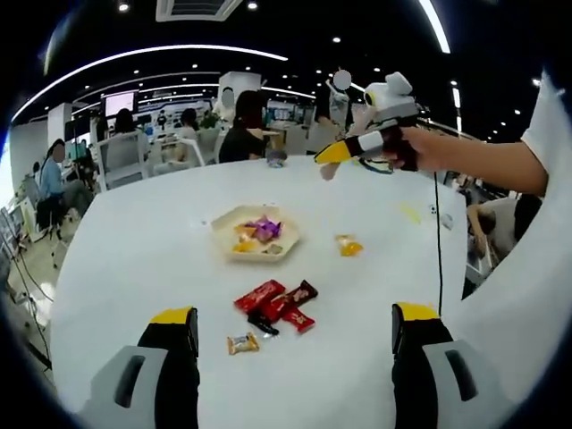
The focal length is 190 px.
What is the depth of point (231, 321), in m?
0.25
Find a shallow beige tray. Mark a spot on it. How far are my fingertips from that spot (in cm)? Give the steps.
Where the fingertips would meet: pixel (287, 292), depth ≈ 12.4 cm
Shallow beige tray: pixel (223, 225), depth ≈ 44.0 cm
Ahead = object depth - fingertip depth = 44.0 - 12.4 = 31.6 cm
Right of the fingertips ≈ -16.1 cm
Down from the fingertips ≈ -3.5 cm
Distance = √(ahead² + right² + down²) = √(31.6² + (-16.1)² + (-3.5)²) = 35.6 cm
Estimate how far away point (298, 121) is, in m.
5.22
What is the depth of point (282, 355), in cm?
20.8
